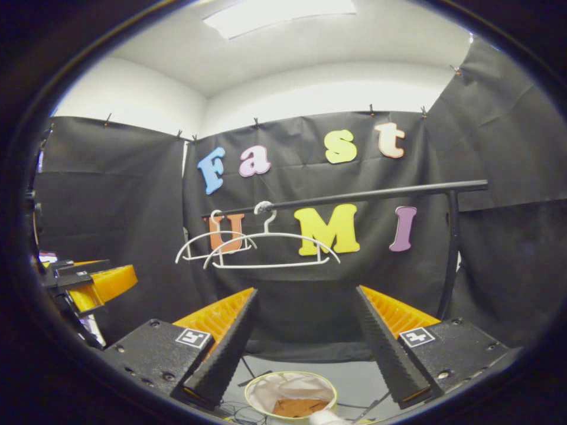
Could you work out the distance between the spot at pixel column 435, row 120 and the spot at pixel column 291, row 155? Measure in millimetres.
Just about 1007 millimetres.
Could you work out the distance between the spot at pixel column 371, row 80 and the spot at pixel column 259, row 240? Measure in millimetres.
Just about 2197 millimetres.
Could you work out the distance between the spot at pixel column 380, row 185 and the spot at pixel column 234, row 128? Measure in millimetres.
Just about 1139 millimetres.
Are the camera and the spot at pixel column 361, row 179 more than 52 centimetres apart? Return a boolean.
True
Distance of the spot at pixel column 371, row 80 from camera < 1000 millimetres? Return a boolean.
False
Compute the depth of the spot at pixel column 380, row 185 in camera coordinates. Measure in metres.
The spot at pixel column 380, row 185 sits about 0.969 metres away.
